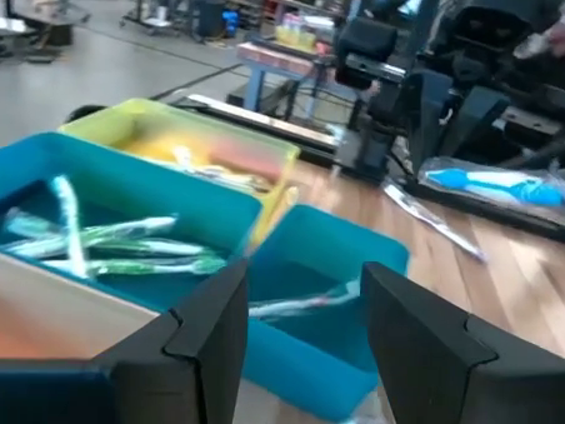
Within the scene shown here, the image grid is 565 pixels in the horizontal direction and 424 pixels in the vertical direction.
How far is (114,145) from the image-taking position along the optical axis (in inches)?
22.02

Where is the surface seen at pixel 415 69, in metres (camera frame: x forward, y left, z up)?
(0.309, -0.101, 0.108)

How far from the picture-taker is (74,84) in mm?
3302

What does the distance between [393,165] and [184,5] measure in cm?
548.3

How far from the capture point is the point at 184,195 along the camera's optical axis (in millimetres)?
420

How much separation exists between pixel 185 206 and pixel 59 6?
5.636 metres

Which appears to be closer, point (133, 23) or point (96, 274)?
point (96, 274)

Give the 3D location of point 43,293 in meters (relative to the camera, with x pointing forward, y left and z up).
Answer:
(0.264, 0.160, -0.054)

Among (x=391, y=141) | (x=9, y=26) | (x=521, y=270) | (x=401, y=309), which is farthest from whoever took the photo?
(x=9, y=26)

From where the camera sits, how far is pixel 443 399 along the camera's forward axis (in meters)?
0.066

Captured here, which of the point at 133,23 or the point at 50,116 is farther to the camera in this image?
the point at 133,23

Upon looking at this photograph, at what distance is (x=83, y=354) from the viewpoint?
270 millimetres

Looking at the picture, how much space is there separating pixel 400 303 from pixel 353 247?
340 millimetres

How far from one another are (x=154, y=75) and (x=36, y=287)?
425.8 cm

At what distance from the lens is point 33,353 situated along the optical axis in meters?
0.274

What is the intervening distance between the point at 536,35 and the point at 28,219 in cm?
43.9

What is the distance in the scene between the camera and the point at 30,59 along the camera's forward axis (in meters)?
3.615

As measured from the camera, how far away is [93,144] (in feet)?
1.404

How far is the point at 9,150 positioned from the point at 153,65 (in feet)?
14.751

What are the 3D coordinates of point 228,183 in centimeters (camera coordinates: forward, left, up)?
(54.5, 7.4, 3.9)

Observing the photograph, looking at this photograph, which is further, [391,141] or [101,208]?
[391,141]

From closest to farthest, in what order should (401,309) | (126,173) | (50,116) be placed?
1. (401,309)
2. (126,173)
3. (50,116)

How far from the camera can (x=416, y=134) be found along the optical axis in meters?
0.311
